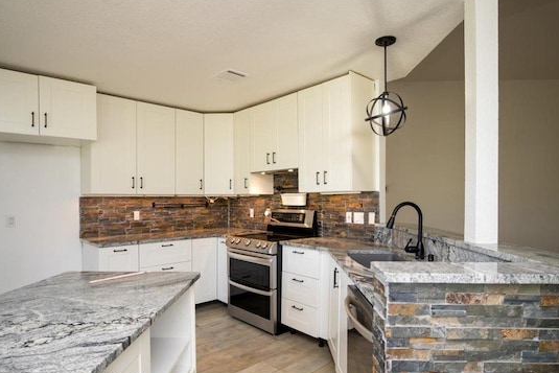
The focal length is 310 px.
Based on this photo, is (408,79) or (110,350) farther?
(408,79)

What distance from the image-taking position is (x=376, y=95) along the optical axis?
301cm

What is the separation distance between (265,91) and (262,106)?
316 mm

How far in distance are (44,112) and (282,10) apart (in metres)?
2.29

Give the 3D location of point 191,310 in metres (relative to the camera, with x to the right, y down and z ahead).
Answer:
(-0.52, 0.73, 1.75)

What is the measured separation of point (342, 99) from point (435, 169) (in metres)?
2.18

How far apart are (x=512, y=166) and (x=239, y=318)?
4194 mm

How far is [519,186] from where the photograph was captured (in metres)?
4.43

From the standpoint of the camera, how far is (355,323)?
1522 millimetres

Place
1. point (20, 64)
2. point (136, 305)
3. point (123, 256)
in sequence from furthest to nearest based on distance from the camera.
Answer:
point (123, 256) → point (20, 64) → point (136, 305)

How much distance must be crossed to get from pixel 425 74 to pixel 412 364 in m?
3.82

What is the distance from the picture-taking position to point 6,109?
97.0 inches

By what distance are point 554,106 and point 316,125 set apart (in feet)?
12.3

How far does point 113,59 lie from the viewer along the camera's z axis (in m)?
2.43

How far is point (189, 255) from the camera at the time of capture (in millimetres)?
3501

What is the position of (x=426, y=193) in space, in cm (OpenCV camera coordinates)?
(199, 10, 426)

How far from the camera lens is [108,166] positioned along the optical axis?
3.21 meters

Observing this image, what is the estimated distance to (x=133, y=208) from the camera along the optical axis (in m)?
3.64

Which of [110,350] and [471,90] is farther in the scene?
[471,90]

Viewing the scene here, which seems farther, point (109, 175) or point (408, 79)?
point (408, 79)

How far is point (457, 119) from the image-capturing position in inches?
168

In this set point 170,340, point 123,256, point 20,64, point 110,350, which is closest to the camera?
point 110,350

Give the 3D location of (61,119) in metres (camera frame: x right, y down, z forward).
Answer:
(-2.02, -0.62, 2.72)
